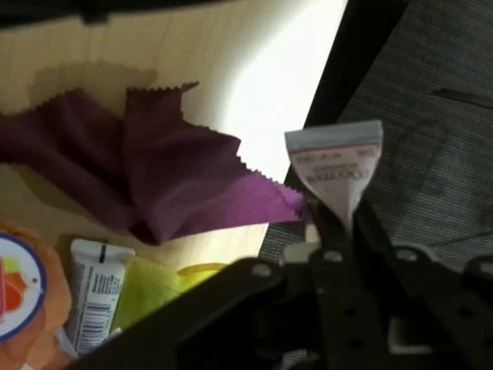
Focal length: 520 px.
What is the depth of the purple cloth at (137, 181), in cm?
24.6
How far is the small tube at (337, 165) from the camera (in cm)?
15.1
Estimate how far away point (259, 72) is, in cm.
26.0
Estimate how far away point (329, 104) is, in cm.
109.9
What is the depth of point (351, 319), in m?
0.097
